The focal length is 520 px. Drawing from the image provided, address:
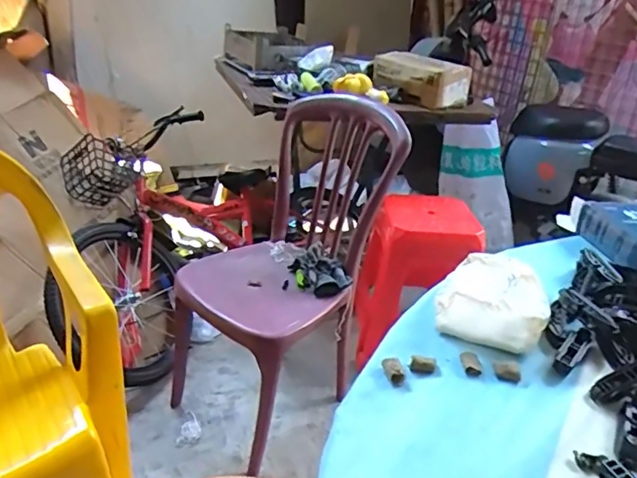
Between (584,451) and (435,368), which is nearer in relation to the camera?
(584,451)

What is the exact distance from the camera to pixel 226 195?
2.412 m

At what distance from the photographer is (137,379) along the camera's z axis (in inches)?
64.57

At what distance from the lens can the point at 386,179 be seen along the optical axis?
1.304 metres

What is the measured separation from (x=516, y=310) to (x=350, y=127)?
1010 millimetres

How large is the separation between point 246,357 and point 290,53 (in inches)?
45.49

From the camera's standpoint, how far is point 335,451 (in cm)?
41.5

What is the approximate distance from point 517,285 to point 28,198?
1.044m

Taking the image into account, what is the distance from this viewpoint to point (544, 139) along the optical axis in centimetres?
243.7

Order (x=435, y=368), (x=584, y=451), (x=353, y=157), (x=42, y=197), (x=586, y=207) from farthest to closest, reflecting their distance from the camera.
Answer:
(x=353, y=157), (x=42, y=197), (x=586, y=207), (x=435, y=368), (x=584, y=451)

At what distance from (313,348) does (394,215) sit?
499 millimetres

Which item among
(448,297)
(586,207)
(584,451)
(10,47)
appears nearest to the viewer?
(584,451)

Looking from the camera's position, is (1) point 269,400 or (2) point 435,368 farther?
(1) point 269,400

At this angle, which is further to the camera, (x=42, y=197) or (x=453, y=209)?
(x=453, y=209)

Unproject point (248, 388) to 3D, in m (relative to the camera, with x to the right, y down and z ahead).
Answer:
(-0.223, 0.475, 1.662)

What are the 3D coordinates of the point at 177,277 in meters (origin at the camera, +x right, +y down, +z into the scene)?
(-0.368, 0.100, 1.368)

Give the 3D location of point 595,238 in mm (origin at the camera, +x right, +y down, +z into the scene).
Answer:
(399, -1, 754)

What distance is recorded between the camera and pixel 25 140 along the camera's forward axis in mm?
1893

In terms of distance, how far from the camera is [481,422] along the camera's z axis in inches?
17.40

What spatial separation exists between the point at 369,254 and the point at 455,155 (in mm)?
704

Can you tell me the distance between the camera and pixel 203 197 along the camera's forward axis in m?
2.919

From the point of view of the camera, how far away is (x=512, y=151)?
8.468 ft

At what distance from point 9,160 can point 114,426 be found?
24.29 inches
